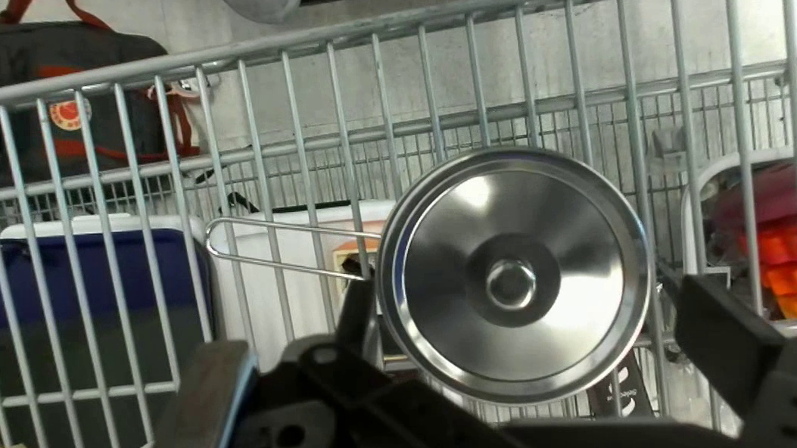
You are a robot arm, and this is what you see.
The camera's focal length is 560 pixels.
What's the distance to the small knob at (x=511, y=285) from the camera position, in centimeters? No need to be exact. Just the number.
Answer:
22
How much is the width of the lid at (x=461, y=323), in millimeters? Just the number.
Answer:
110
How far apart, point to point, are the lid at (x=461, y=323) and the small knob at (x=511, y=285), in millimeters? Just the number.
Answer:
26
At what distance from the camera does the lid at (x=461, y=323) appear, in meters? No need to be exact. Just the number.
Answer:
0.23
